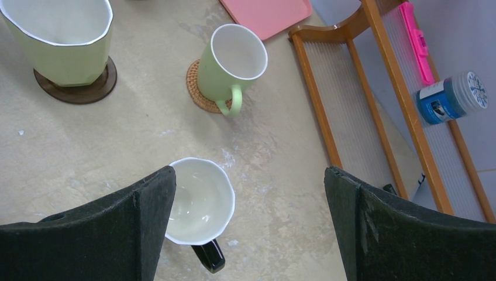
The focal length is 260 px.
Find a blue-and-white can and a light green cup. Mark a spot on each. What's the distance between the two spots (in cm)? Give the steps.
Blue-and-white can: pixel (453, 98), depth ≈ 36.5 cm
Light green cup: pixel (233, 61), depth ≈ 37.9 cm
Gap across the image ≈ 32.6 cm
Depth gap = 37.9 − 36.5 = 1.4 cm
Straight-line distance = √(gap across the image² + depth gap²) = √(32.6² + 1.4²) = 32.6 cm
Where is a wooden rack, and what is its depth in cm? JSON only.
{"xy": [324, 45], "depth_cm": 57.8}
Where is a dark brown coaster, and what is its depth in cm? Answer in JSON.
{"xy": [83, 95], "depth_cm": 32.4}
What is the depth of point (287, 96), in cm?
49.2
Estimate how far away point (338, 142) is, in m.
0.521
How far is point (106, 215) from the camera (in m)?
0.079
